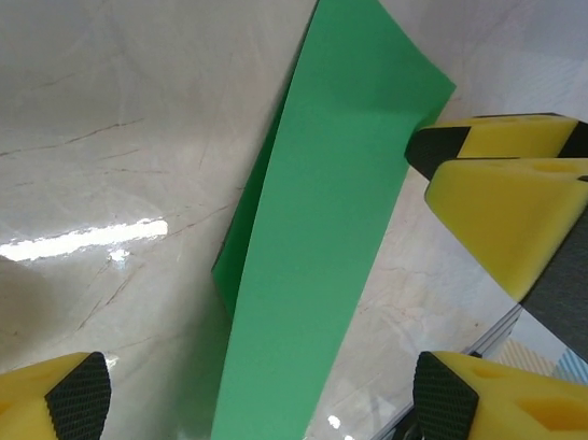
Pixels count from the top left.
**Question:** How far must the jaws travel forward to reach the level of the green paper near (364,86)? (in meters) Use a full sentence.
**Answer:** To be level with the green paper near (364,86), the gripper must still advance 0.077 m.

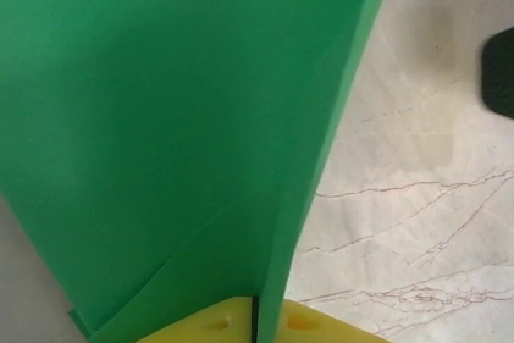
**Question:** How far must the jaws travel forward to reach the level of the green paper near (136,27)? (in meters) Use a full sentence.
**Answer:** To be level with the green paper near (136,27), the gripper must still advance 0.014 m.

